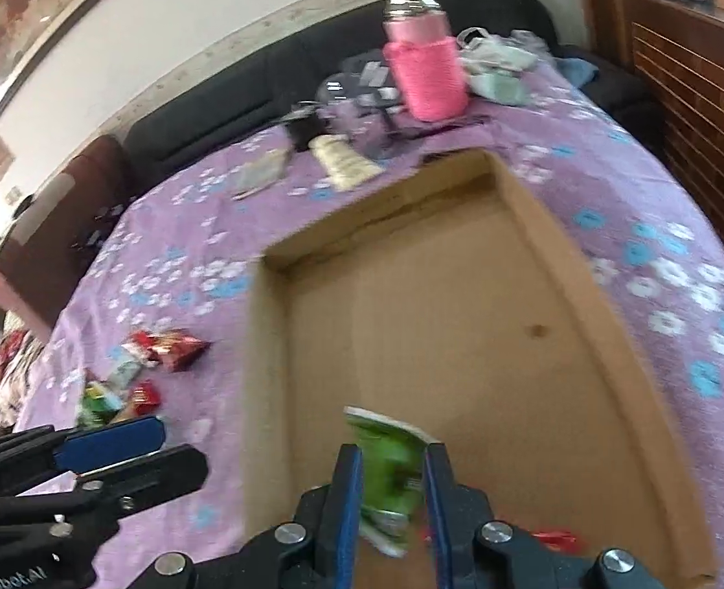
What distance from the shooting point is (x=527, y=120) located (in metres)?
0.390

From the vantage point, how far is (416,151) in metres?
0.438

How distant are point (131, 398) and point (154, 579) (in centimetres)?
32.1

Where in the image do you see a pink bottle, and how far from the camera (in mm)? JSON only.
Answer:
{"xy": [427, 69], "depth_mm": 425}

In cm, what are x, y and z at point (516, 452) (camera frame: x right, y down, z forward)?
(7.7, 7.7, 17.6)

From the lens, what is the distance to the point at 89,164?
149.9cm

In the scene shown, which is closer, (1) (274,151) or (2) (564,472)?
(2) (564,472)

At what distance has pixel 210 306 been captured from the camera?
0.393m

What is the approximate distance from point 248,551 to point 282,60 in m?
1.648

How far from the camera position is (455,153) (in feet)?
1.273

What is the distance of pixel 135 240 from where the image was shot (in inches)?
25.64

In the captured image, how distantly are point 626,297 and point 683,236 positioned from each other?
0.095 m

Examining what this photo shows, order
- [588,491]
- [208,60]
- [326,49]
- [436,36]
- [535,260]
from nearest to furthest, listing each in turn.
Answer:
[588,491] → [535,260] → [436,36] → [326,49] → [208,60]

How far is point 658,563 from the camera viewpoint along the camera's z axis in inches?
4.32

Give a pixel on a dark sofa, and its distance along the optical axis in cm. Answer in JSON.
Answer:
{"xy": [265, 74], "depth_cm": 139.5}

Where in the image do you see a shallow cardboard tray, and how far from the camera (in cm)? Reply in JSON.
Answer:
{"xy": [481, 345], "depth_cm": 22.3}

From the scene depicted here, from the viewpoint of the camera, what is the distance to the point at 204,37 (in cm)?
143.2

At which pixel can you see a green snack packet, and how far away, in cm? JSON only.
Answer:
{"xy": [392, 470], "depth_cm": 17.4}

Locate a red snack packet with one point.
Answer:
[556,539]

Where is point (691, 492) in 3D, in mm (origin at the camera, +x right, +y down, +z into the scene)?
(130, 73, 102)

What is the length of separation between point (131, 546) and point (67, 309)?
536mm

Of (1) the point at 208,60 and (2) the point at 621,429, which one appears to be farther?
(1) the point at 208,60
